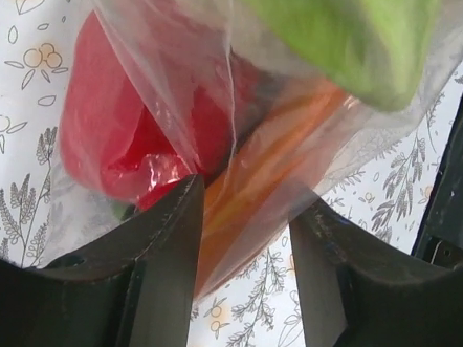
the red pepper at (117, 153) horizontal side vs hand:
Left.
forward reach from the jaw tips to the red pepper at (117, 153):
1.5 cm.
